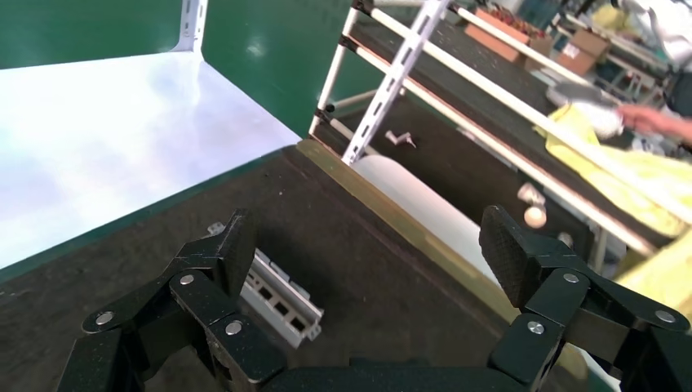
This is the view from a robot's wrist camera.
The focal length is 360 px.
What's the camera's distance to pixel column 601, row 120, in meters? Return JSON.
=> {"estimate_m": 1.032}
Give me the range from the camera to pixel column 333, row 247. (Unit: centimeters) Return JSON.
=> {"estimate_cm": 40.0}
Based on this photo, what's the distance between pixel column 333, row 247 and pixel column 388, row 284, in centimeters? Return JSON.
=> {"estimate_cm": 7.4}
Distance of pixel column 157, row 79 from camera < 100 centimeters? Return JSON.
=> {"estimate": true}
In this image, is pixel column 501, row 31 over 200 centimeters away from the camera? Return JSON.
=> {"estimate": false}
